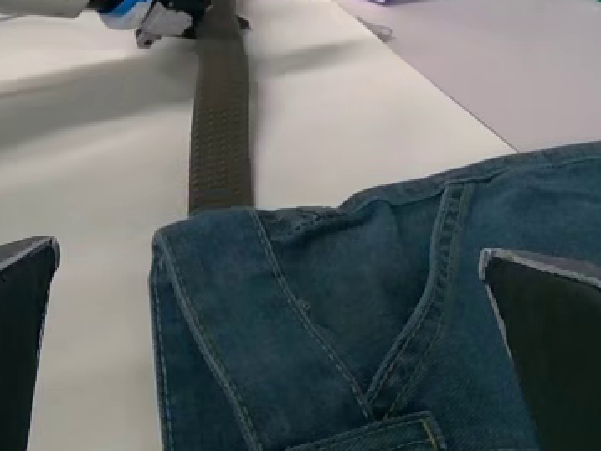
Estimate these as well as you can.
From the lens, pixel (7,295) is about 79 mm away.
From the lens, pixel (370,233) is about 289 mm away.
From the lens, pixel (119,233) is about 293 mm away.
